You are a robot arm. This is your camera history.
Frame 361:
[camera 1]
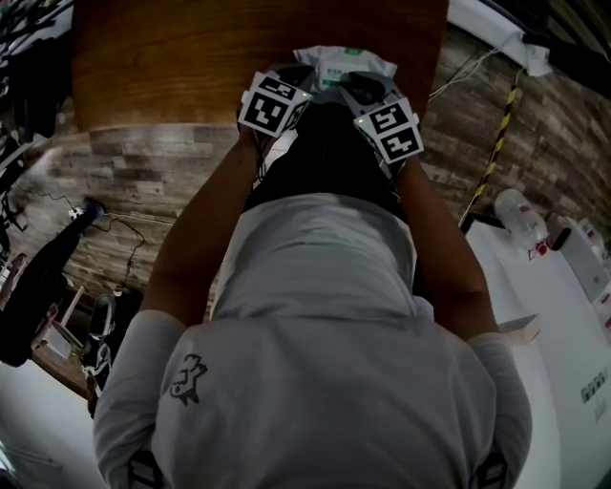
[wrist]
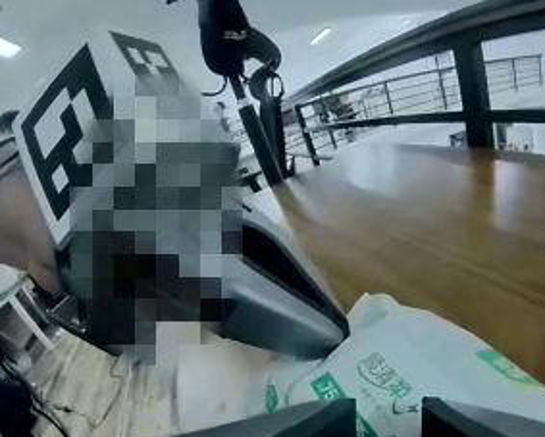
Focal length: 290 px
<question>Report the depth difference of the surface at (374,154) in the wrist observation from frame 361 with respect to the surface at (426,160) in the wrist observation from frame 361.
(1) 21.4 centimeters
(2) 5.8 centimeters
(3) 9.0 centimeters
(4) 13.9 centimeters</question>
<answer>(1)</answer>
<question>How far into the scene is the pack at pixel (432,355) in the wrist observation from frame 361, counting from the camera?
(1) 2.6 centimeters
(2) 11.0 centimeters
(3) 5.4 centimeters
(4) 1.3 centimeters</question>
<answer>(2)</answer>
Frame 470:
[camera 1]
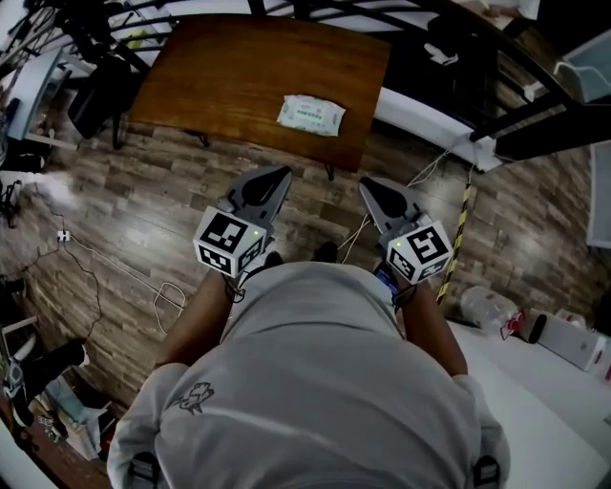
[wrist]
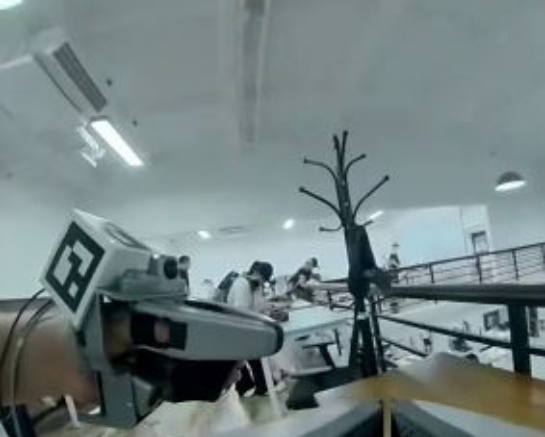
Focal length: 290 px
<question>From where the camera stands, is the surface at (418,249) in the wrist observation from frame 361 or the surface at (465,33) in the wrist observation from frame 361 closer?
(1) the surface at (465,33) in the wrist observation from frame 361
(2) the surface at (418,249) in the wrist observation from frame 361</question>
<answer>(2)</answer>
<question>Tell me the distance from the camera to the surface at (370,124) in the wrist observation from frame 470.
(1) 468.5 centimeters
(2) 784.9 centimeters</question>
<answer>(1)</answer>
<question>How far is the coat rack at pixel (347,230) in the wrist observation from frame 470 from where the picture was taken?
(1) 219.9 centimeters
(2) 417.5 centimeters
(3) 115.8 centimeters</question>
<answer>(3)</answer>
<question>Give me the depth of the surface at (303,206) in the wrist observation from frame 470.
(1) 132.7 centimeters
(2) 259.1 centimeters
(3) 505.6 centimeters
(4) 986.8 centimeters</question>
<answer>(3)</answer>
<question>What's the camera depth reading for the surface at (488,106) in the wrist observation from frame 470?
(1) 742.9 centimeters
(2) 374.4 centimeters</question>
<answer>(2)</answer>
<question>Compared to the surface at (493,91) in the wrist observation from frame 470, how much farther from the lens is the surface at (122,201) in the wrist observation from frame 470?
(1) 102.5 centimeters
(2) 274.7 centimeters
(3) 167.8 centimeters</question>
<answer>(3)</answer>
